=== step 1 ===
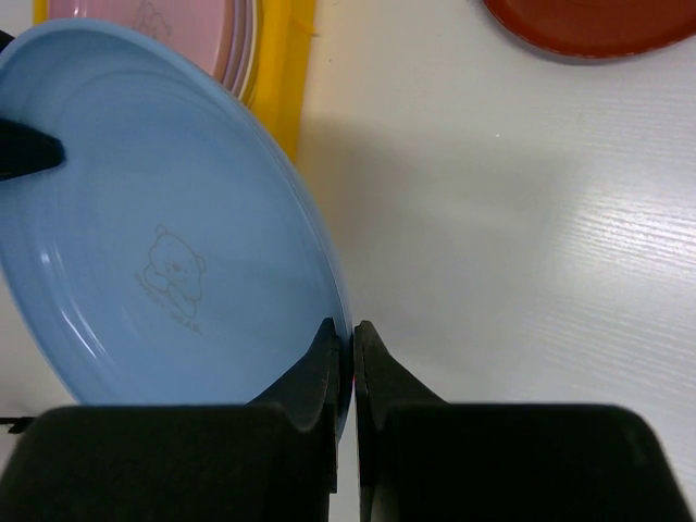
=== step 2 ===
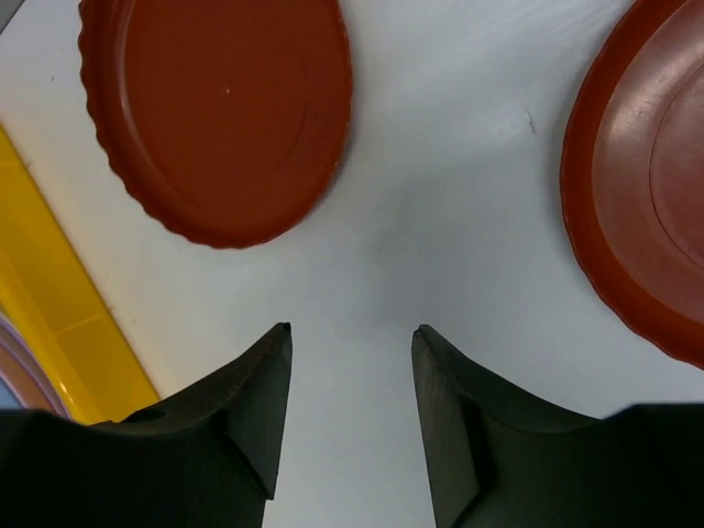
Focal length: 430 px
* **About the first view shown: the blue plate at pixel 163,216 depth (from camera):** 7.0 inches.
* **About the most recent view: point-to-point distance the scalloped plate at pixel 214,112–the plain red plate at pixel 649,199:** 8.5 inches.
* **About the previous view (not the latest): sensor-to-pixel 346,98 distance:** 12.4 inches.
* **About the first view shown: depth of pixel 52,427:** 1.3 inches.
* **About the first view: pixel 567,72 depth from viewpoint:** 10.1 inches.
